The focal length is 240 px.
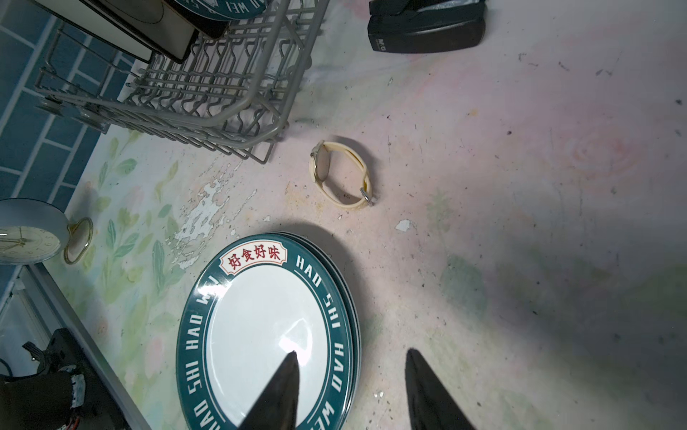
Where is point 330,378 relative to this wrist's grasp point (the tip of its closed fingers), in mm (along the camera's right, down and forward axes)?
(-13, 60, 89)

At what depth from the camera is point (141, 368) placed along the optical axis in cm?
29.0

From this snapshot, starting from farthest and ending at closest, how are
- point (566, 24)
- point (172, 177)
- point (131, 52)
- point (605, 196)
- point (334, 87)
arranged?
point (131, 52) → point (172, 177) → point (334, 87) → point (566, 24) → point (605, 196)

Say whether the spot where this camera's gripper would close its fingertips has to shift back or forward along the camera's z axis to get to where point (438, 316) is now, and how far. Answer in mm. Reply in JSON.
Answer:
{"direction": "forward", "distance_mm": 88}

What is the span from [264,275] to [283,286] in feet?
0.07

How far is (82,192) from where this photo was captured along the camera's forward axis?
42.0 centimetres

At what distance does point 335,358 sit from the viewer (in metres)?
0.18

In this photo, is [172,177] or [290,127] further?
[172,177]

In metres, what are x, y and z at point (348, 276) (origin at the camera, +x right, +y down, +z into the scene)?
(0.002, 0.045, 0.216)

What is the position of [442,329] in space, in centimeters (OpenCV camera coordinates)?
(7.2, 7.5, 18.1)

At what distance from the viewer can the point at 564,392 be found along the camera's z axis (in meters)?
0.15

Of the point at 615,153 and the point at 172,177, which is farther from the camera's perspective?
the point at 172,177

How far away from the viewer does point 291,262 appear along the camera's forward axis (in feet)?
0.70

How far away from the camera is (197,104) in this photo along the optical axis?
1.052ft

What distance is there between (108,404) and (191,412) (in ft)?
0.56

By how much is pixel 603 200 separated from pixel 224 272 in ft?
1.00

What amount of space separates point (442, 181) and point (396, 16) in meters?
0.14

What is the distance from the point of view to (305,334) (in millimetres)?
209

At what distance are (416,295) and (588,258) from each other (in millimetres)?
113

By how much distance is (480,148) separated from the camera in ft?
0.64

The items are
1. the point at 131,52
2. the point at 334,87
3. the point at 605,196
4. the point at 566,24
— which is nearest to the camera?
the point at 605,196

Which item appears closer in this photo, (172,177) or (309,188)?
(309,188)

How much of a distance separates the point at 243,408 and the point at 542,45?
0.38 metres

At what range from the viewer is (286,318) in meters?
0.22

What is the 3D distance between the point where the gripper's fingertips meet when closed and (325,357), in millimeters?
112

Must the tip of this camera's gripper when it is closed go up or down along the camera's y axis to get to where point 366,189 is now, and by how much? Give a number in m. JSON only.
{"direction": "up", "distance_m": 0.078}

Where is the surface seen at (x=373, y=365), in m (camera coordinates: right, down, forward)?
(0.022, 0.107, 0.195)
